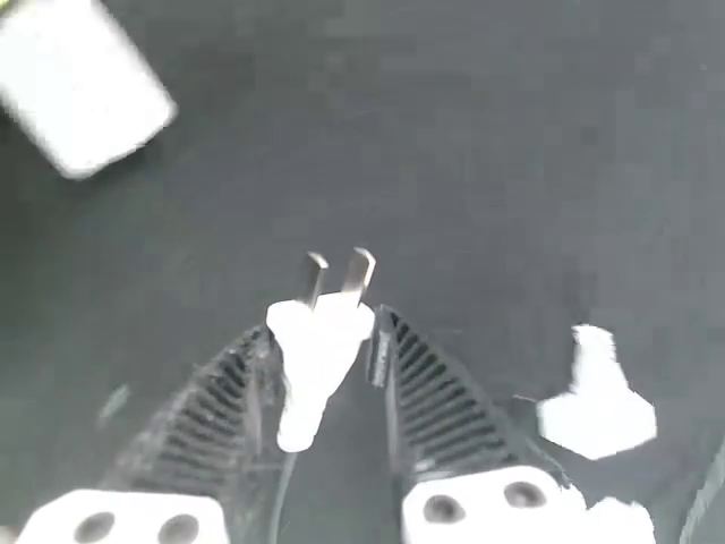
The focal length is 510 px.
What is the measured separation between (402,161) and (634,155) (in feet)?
0.495

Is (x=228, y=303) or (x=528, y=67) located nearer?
(x=228, y=303)

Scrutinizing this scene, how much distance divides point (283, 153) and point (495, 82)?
0.118 metres

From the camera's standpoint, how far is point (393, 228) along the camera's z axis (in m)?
0.247

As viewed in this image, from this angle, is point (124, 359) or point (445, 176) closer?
point (124, 359)

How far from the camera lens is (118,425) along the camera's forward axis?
20.5cm

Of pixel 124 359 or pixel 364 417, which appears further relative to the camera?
pixel 364 417

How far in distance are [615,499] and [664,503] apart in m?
0.045

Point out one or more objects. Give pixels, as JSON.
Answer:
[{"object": "white plug", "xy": [318, 346]}]

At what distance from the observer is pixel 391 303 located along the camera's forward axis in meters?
0.248

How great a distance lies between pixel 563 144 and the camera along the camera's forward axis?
28.2 cm

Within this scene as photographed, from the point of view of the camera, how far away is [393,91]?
243 mm

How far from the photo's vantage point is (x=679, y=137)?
1.031 ft

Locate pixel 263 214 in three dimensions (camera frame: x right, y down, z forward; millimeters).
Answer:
(-40, -21, 223)

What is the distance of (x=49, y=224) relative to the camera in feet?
0.632

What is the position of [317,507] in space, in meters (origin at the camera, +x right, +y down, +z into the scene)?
(-0.018, 0.113, 0.240)

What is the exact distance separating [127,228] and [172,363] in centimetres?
5.7

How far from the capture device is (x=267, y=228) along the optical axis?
0.224 metres
